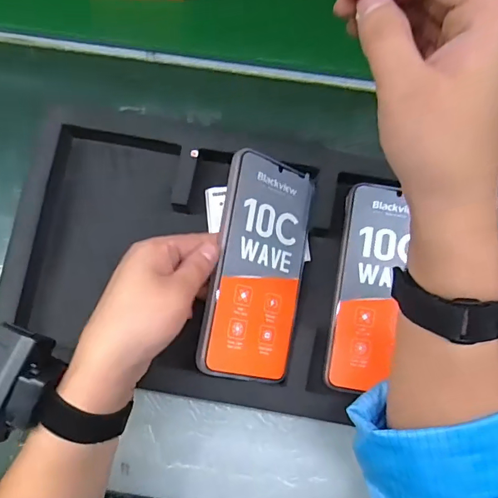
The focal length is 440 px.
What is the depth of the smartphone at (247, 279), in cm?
34.6
